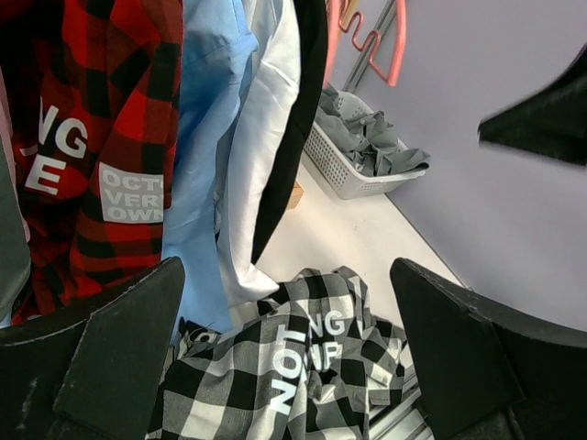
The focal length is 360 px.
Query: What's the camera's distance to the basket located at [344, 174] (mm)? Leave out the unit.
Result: 801
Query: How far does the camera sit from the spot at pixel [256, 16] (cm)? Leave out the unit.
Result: 31.9
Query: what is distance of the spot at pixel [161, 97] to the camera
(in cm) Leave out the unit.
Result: 23.0
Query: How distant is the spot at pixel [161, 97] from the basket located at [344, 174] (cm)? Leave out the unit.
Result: 60.5
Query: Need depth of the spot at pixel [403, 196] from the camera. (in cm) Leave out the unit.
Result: 99.7
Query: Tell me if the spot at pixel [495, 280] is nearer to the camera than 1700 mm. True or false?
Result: True
